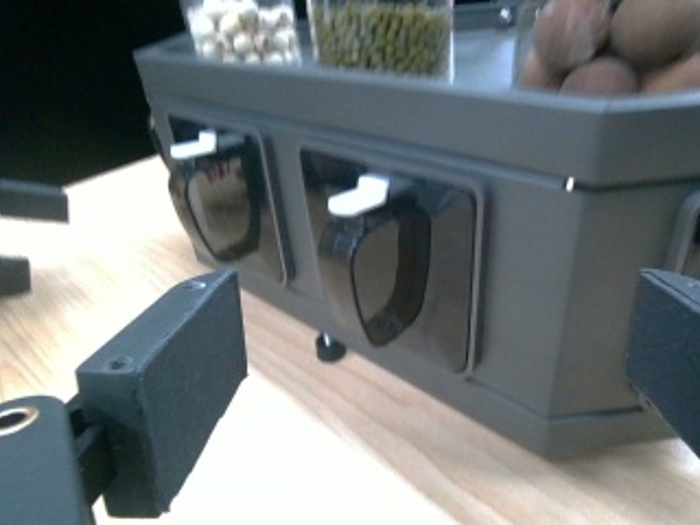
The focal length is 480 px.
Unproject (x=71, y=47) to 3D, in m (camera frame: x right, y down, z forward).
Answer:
(-0.346, -0.269, 0.627)

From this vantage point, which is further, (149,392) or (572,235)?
(572,235)

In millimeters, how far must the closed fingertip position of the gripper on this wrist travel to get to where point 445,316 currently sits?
85

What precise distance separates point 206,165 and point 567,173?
0.594ft

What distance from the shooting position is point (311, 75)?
19.6 cm

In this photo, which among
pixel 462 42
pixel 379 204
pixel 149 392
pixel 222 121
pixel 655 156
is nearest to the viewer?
pixel 149 392

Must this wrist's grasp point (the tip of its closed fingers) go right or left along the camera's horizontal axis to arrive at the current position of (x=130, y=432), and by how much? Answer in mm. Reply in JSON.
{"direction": "left", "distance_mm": 50}

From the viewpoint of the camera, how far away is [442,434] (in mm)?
198

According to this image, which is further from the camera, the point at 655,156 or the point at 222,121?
the point at 222,121

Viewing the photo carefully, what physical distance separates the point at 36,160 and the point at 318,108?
1.898 ft

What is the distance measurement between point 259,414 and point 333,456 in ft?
0.15

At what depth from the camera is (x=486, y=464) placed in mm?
183

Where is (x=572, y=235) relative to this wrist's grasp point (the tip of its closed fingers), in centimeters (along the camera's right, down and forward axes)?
(4.9, -1.5, 3.1)

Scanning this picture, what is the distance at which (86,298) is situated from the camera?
0.34 m

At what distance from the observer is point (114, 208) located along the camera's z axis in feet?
1.59

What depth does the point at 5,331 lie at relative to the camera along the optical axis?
0.32m

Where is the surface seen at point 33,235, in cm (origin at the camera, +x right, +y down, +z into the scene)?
(-28.2, -2.4, 45.4)

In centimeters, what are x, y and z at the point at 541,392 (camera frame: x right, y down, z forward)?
(7.2, 4.9, 17.3)

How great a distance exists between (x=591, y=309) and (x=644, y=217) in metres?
0.04

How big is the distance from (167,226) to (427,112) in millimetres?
324

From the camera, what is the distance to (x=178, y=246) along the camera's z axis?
392 mm

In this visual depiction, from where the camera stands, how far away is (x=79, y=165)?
66.5cm

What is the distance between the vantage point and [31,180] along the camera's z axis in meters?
0.64

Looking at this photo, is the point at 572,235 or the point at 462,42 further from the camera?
the point at 462,42

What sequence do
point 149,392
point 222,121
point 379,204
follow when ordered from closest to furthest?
1. point 149,392
2. point 379,204
3. point 222,121

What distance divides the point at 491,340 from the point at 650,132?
93 millimetres

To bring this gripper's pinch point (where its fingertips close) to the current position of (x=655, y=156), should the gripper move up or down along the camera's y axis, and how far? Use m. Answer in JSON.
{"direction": "up", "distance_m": 0.037}
